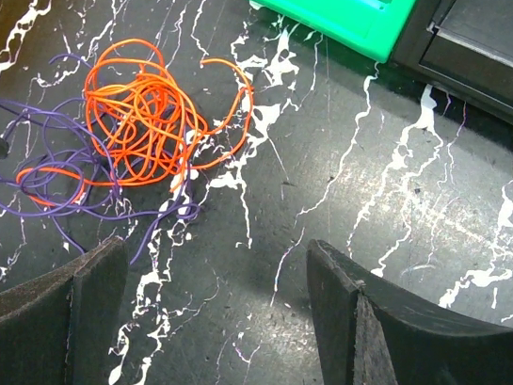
Q1. Laying a cloth over one half of the frame, left or right, which half leaves the part of the green plastic bin at <360, 20> uncovered?
A1. Left

Q2. Suppose the arm on whichever side of the frame is closer handles the green plastic bin at <360, 20>. Is that the left-side arm?
A2. No

